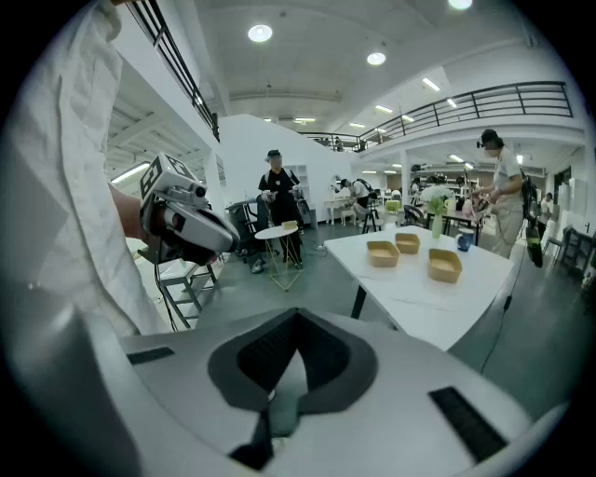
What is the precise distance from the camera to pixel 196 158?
2.747 metres

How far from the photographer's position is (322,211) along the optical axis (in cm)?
410.1

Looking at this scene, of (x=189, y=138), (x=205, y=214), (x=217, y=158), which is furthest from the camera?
(x=217, y=158)

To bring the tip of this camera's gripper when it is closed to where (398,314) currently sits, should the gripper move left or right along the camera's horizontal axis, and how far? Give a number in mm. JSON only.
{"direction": "right", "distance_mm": 240}

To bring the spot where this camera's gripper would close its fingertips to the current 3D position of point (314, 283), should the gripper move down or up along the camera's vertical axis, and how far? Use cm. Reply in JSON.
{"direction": "down", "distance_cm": 47.4}

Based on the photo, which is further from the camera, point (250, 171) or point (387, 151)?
point (387, 151)

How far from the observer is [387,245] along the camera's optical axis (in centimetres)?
57.3

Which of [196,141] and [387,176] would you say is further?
[387,176]

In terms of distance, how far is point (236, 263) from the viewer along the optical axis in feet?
7.994

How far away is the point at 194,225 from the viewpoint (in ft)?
0.457

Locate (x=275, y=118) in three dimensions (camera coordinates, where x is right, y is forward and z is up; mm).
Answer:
(-829, 3916, 4151)

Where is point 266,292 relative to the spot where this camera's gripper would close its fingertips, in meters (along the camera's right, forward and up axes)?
(-0.377, 1.473, -0.566)

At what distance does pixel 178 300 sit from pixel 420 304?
6.790ft

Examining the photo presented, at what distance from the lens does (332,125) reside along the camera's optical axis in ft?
14.051

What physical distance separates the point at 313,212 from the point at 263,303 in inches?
119.06

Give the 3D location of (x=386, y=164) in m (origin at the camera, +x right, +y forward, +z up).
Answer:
(3.330, 4.473, 2.865)

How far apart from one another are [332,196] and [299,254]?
9.357 ft

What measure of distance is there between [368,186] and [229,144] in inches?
147.72

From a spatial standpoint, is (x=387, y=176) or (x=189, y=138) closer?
(x=189, y=138)

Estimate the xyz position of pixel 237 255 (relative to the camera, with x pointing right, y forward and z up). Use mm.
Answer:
(-1290, 2758, -333)

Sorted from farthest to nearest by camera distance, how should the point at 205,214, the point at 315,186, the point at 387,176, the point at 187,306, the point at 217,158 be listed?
the point at 387,176, the point at 315,186, the point at 217,158, the point at 187,306, the point at 205,214

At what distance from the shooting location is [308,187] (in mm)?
3869

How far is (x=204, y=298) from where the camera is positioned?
153.7 cm

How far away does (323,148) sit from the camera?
154.20 inches

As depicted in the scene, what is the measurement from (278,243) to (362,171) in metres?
4.049

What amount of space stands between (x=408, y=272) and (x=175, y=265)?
2192 mm

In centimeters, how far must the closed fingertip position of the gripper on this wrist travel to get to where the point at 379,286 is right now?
37.8
